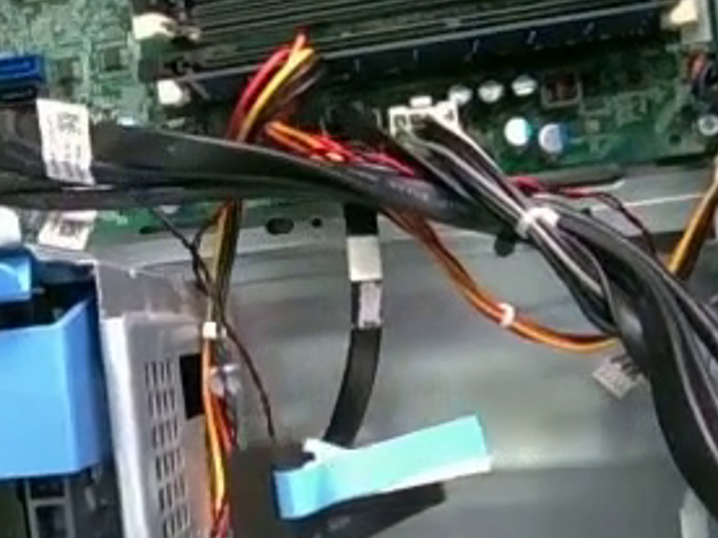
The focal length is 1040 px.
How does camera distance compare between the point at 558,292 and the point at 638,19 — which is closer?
the point at 638,19

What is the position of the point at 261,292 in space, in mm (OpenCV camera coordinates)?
(-31, 8, 329)

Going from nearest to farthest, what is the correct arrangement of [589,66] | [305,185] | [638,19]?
1. [305,185]
2. [638,19]
3. [589,66]

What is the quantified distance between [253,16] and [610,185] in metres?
0.116

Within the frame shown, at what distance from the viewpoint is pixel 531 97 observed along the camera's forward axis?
0.311m

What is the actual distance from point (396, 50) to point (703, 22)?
9.0 cm

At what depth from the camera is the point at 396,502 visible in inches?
7.78

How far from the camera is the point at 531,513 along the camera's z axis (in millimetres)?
324

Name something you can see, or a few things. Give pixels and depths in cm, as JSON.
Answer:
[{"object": "light-blue flat connector", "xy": [375, 469], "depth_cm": 15.1}]

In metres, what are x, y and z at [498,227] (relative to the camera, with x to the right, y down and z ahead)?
(0.032, -0.010, 0.256)

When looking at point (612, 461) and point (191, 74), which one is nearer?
point (191, 74)

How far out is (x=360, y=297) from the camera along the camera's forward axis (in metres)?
0.267

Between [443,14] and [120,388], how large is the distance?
17.7 cm

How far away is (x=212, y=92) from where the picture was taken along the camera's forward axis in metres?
0.300

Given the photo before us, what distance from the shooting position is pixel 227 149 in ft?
0.792

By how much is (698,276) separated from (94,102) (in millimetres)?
182

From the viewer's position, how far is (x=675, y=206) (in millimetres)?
315

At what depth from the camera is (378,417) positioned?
0.327 meters
